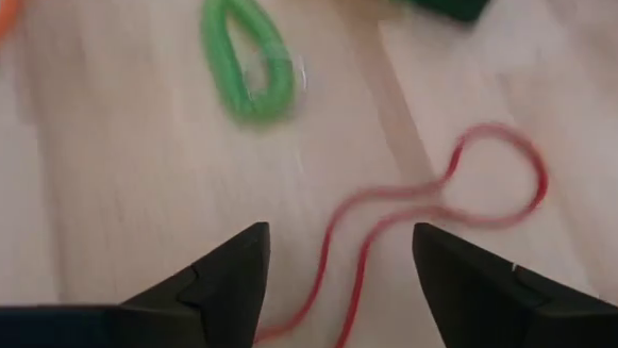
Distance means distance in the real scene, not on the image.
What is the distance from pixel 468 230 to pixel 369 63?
0.079 meters

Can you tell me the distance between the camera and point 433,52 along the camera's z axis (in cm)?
15.3

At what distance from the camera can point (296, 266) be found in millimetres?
120

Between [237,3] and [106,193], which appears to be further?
[237,3]

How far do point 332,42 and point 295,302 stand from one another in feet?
0.348

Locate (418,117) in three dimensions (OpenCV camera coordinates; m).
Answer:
(0.045, -0.023, 0.143)

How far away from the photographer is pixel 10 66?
0.127m

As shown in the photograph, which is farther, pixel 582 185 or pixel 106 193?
pixel 582 185

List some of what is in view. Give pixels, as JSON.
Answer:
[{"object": "thin red rubber band", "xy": [363, 253]}, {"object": "green band", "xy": [248, 65]}]

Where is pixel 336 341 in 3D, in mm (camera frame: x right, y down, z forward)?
(9, 57, 115)

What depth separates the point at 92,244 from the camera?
11.4 cm

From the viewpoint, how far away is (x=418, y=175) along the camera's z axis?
0.445ft

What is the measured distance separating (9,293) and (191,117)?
81mm

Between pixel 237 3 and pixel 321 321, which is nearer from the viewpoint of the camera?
pixel 321 321

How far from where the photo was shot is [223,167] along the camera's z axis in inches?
4.99

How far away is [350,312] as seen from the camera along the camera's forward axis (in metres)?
0.118

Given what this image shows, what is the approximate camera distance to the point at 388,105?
143 millimetres

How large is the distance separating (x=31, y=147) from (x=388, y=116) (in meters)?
0.132
